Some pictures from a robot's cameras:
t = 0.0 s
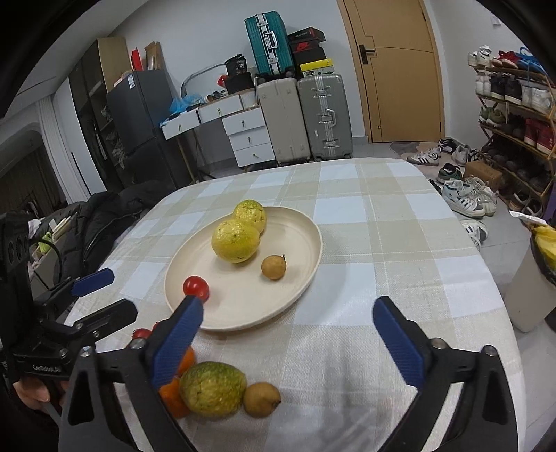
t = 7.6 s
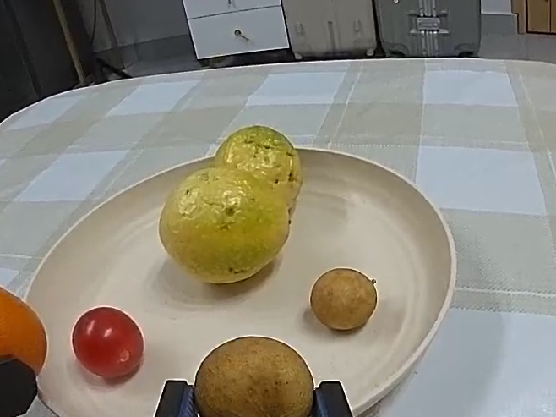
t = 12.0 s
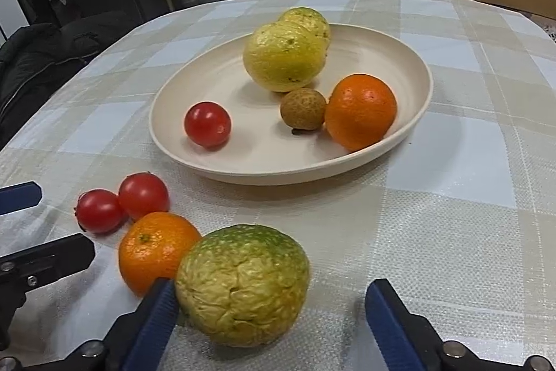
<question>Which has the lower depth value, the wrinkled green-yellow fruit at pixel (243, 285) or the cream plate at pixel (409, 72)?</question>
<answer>wrinkled green-yellow fruit</answer>
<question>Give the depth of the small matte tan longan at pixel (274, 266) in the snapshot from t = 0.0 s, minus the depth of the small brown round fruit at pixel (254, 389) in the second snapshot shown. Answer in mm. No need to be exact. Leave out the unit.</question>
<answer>106</answer>
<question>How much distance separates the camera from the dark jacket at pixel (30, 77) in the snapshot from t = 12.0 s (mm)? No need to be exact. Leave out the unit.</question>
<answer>583</answer>
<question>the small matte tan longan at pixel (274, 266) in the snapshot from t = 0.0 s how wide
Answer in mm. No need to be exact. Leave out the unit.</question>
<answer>27</answer>
